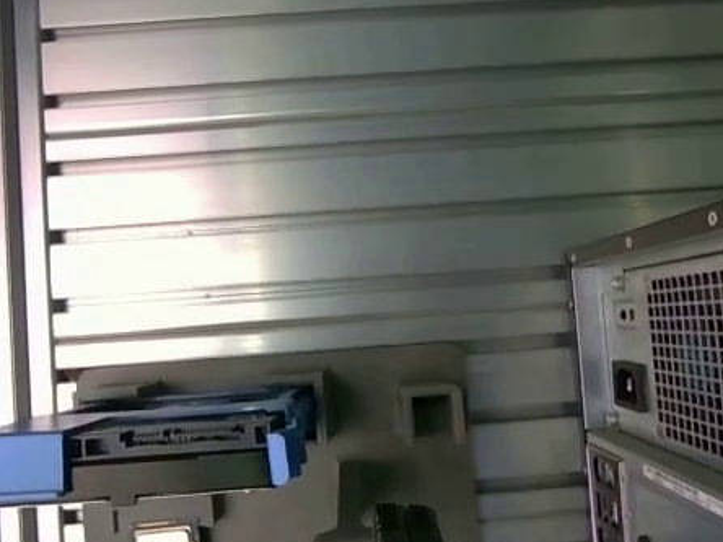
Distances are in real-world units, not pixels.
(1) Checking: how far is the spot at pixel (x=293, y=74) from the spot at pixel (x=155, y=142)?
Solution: 9.0 cm.
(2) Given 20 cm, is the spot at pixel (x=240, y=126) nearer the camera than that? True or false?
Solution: False.
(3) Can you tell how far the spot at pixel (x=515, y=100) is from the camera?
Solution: 38.2 cm.
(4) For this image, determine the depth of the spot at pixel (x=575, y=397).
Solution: 36.8 cm.
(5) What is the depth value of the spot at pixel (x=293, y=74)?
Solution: 38.1 cm.
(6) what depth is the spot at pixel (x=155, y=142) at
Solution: 37.6 cm.
